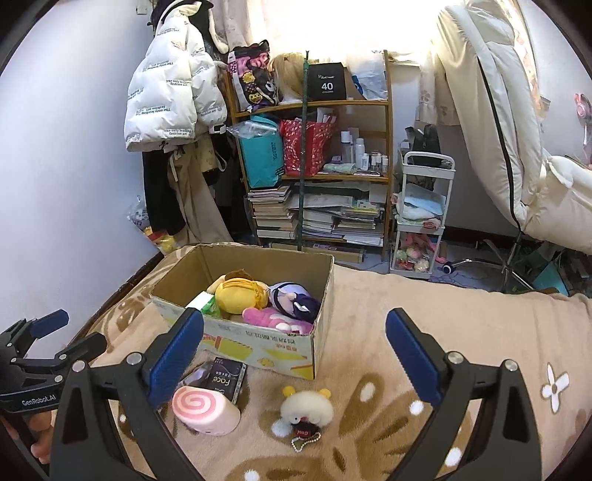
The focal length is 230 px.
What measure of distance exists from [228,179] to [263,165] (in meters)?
0.32

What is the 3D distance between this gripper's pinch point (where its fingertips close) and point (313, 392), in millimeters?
175

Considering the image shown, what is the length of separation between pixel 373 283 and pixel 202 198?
950 mm

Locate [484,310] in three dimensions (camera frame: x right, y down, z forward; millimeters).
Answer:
(363, 124, 310)

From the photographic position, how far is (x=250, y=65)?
725mm

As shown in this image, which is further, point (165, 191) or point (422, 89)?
point (165, 191)

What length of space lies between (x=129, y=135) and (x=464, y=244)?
1.72 metres

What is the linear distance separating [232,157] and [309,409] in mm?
1216

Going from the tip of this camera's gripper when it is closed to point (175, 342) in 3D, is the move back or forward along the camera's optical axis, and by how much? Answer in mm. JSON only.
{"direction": "back", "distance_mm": 52}

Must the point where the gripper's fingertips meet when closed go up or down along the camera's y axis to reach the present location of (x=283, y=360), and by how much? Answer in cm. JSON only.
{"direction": "down", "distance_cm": 10.4}

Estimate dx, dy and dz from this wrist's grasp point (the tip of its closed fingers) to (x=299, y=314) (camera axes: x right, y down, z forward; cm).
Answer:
(0.5, 5.8, 17.7)

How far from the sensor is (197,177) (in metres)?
1.02

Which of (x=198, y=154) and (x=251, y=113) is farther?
(x=198, y=154)

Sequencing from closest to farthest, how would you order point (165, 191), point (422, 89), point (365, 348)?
point (365, 348), point (422, 89), point (165, 191)

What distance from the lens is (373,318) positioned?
352 millimetres

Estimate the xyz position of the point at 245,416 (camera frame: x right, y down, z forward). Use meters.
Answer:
(-0.066, 0.227, 0.236)

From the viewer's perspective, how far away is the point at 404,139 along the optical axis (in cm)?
87.2

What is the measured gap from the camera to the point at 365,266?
1085mm

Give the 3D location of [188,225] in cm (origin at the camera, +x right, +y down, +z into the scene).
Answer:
(-57.1, -10.9, 112.8)

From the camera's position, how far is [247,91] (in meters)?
0.81

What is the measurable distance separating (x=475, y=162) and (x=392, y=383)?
821 millimetres

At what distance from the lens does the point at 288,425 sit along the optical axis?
22.4cm

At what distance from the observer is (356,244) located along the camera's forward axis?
1128 mm

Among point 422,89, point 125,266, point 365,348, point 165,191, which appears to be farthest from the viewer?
point 125,266

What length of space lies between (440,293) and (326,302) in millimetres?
264

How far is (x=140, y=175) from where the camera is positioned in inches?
40.85

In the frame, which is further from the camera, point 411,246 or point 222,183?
point 222,183
